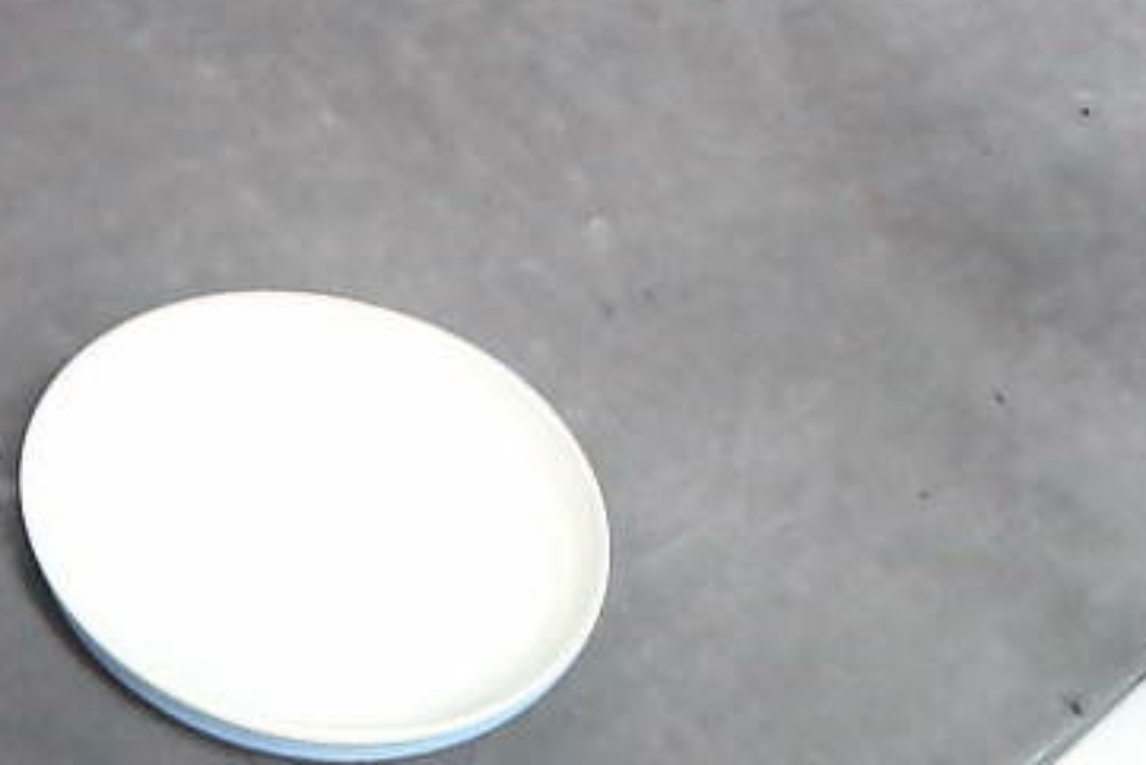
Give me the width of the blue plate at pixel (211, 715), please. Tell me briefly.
20.8 cm or so.
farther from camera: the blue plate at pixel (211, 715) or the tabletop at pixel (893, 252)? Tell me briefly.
the tabletop
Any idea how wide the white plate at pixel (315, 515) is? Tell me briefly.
20.8 cm, roughly.
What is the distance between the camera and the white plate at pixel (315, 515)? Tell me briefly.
Close to 52.0 cm.
